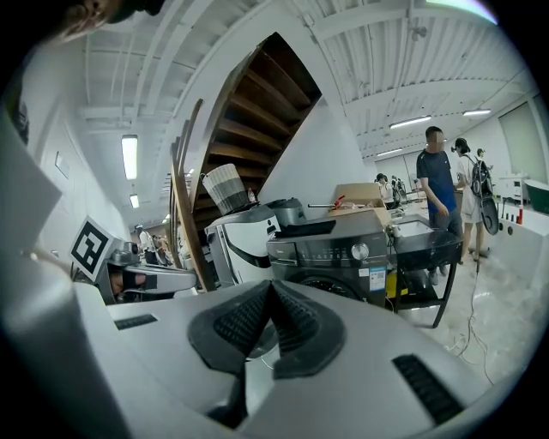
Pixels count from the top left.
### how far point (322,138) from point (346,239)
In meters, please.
Estimated: 1.835 m.

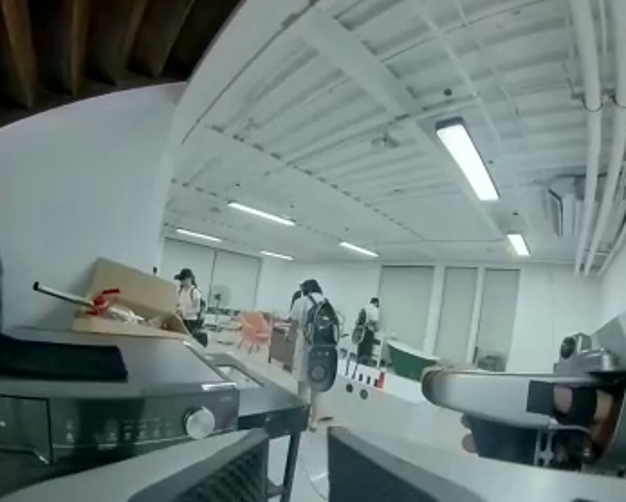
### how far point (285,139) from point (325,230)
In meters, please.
Estimated: 2.864 m.

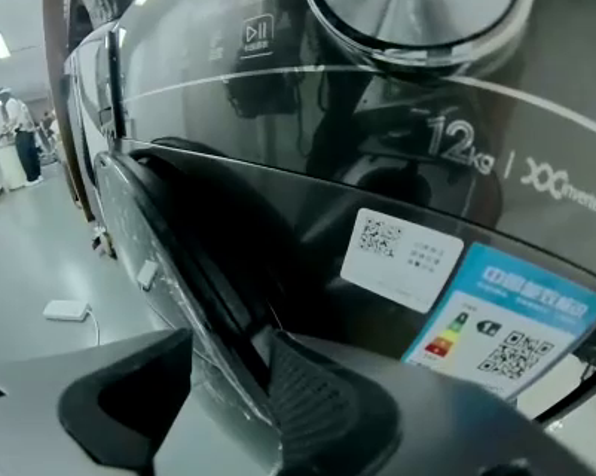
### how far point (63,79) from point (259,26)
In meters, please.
Estimated: 1.154 m.

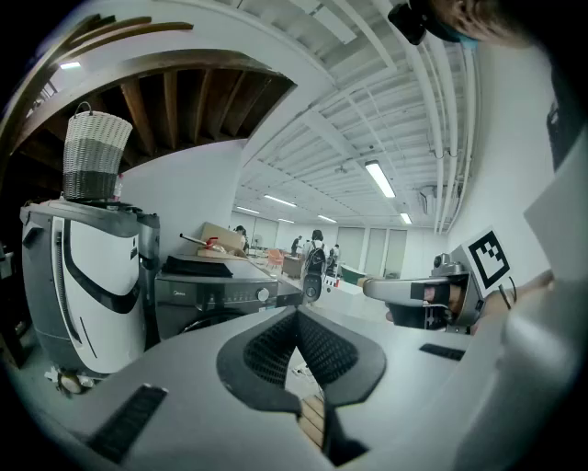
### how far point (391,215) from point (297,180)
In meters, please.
Estimated: 3.454 m.

